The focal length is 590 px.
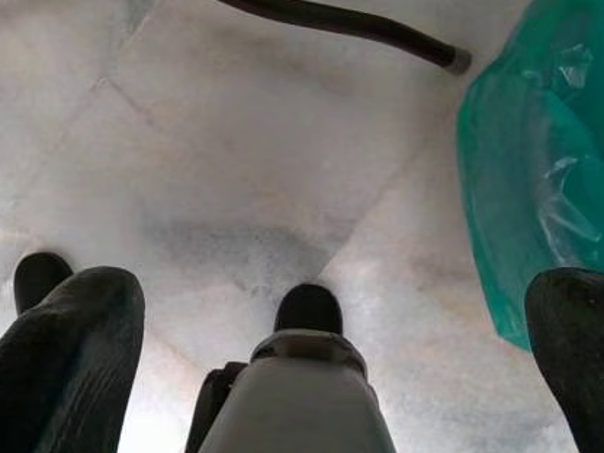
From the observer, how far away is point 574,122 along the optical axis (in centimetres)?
33.5

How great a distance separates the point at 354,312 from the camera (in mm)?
615

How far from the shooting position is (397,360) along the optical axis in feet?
2.011

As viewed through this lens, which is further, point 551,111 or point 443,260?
point 443,260

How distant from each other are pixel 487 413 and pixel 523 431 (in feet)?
0.131

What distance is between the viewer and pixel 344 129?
61.6 centimetres

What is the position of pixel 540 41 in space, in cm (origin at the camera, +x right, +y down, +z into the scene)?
(13.9, -10.8, 35.9)

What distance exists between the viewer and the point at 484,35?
0.618 m

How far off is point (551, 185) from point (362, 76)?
323 millimetres

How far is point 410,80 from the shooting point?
2.021 ft

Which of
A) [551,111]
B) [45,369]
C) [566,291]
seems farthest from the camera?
[551,111]

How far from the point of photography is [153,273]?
61.6cm

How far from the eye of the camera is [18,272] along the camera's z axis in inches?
23.97

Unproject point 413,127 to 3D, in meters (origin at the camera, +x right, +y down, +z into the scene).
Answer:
(0.112, -0.102, 0.615)

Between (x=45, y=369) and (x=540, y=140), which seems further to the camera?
(x=540, y=140)

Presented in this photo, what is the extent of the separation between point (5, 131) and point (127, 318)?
61.8cm

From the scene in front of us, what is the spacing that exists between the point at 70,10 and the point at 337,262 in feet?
1.293

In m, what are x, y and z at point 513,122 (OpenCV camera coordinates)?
(0.125, -0.062, 0.363)

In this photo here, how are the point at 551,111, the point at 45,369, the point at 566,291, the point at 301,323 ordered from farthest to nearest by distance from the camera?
the point at 301,323, the point at 551,111, the point at 566,291, the point at 45,369

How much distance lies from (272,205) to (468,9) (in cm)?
28.2

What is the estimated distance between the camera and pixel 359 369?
0.934ft

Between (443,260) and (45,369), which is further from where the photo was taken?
(443,260)

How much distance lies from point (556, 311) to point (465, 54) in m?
0.562
